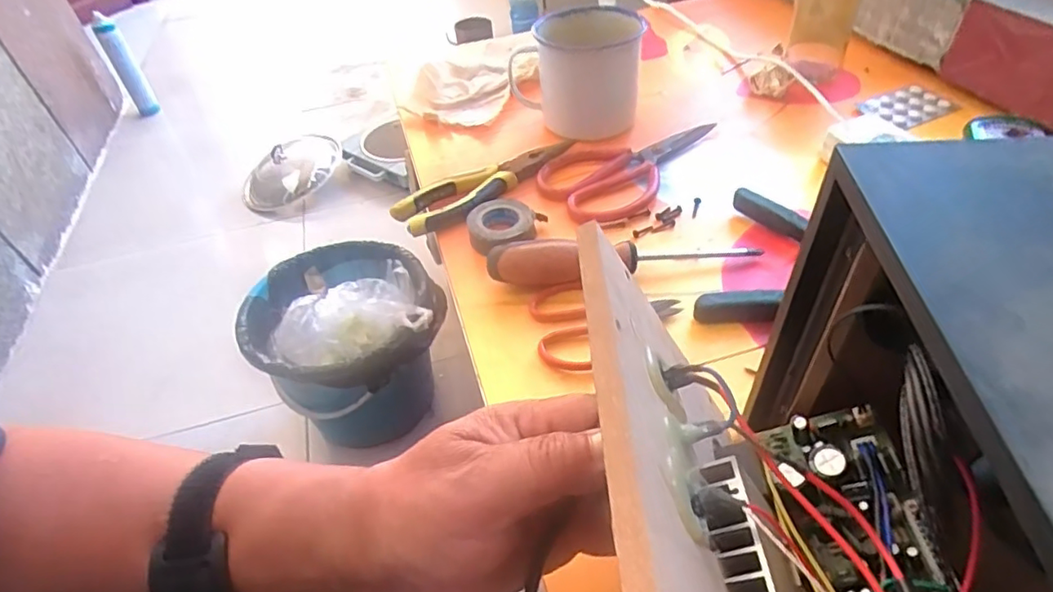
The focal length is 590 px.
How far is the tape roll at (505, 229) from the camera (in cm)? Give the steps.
Opposite edges: (468, 235), (536, 213)
Actual size ~ 5.9 cm
Size in the image = sqrt((536 - 468)**2 + (235 - 213)**2) = 71 px
Depth = focal length * actual size / size in the image = 590 * 5.9 / 71 = 49.0 cm
